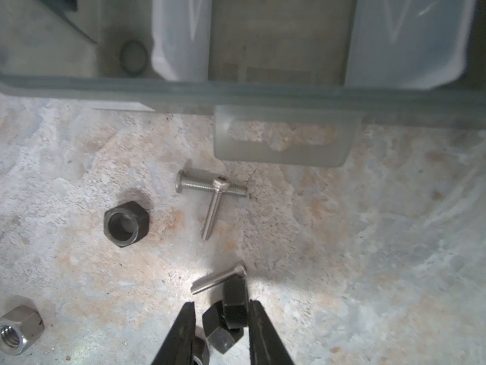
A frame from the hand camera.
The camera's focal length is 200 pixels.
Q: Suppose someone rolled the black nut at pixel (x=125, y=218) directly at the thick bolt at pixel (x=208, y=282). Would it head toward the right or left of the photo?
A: right
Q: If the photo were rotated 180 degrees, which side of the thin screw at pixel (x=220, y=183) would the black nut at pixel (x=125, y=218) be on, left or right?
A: right
